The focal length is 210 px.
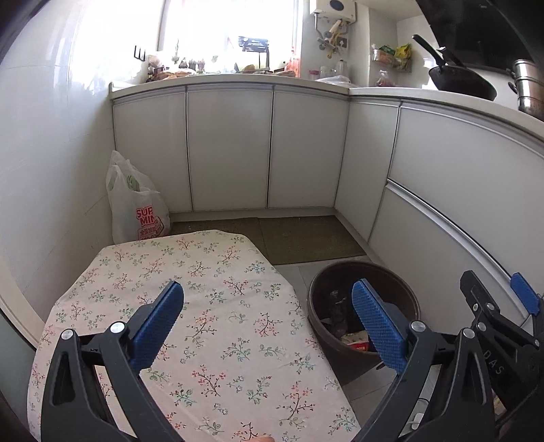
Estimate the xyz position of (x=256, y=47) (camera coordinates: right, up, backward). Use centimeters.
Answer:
(-7.3, 110.8, -95.6)

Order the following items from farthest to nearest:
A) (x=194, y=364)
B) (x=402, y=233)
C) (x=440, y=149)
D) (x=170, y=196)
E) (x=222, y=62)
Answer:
1. (x=222, y=62)
2. (x=170, y=196)
3. (x=402, y=233)
4. (x=440, y=149)
5. (x=194, y=364)

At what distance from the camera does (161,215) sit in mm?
946

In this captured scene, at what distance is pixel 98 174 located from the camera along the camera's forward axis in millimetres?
694

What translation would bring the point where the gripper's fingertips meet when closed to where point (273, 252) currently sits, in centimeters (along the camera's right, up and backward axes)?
(2.4, -9.0, -84.3)

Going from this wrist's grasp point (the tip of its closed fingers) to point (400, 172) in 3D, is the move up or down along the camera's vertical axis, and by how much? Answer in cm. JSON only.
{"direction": "up", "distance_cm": 23.2}

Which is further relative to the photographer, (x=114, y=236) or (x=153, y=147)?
(x=153, y=147)

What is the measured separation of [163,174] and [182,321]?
83.1cm

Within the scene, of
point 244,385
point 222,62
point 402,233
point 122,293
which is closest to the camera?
point 244,385

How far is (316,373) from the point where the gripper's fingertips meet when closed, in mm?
269

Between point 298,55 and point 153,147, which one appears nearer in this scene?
point 153,147

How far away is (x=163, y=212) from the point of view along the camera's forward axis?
3.155 feet

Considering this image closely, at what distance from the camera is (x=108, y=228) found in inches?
31.18

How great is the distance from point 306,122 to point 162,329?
3.475ft

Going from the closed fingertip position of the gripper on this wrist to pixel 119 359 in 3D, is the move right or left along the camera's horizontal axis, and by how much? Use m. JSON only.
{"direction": "left", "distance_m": 0.049}

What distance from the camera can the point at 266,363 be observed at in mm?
295

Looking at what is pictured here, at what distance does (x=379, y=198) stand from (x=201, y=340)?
32.61 inches

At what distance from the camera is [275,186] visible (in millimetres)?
1104

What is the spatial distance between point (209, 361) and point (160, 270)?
27.1 centimetres

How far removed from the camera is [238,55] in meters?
1.05

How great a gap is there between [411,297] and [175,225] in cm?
115.0

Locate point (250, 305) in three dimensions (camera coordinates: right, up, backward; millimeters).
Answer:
(-36, -162, -404)

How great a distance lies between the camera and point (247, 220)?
3.960ft

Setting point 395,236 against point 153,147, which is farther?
point 153,147

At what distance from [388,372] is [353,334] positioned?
0.657ft

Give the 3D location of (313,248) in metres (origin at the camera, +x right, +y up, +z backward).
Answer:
(0.224, -0.113, -1.011)

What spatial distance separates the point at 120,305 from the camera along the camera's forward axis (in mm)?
353
